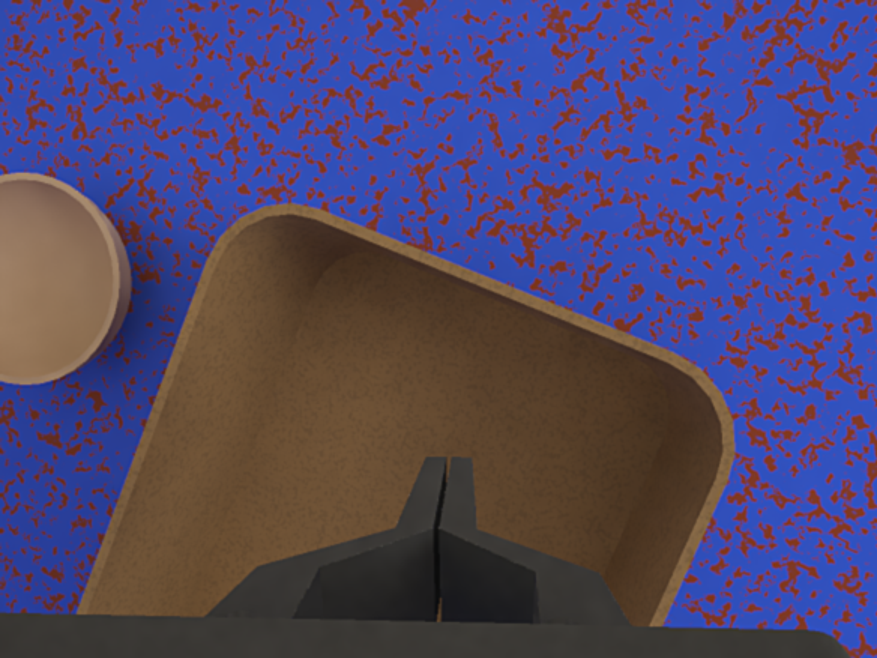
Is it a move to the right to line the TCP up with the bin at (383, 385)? no
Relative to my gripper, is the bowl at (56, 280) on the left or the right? Easy: left.
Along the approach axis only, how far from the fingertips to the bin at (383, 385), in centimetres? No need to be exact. About 15 cm, forward only.
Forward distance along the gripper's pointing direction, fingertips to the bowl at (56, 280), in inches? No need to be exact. 7 in in the pointing direction.
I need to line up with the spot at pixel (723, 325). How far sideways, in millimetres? 108 mm right.
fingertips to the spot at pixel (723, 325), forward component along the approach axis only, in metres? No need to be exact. That'd be 0.14 m.
